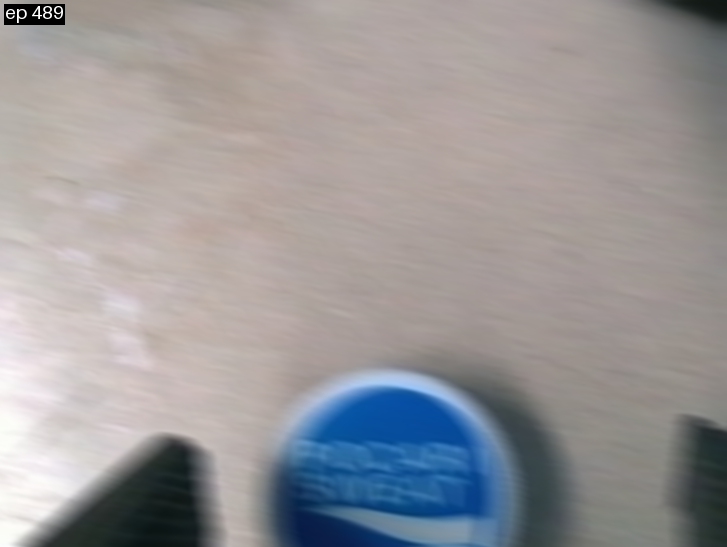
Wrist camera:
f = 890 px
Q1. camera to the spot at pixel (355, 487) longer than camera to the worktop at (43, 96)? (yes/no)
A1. No.

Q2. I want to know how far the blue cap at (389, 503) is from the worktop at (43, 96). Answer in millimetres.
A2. 79

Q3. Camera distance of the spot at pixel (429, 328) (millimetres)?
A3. 122

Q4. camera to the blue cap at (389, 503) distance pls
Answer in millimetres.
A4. 104

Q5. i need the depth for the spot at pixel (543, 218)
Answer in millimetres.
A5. 124

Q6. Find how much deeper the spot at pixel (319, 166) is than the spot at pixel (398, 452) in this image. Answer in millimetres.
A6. 23

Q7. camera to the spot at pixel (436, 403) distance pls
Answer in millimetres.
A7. 106

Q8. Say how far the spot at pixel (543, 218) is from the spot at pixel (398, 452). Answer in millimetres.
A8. 40

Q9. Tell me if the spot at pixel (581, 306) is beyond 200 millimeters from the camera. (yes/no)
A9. No.

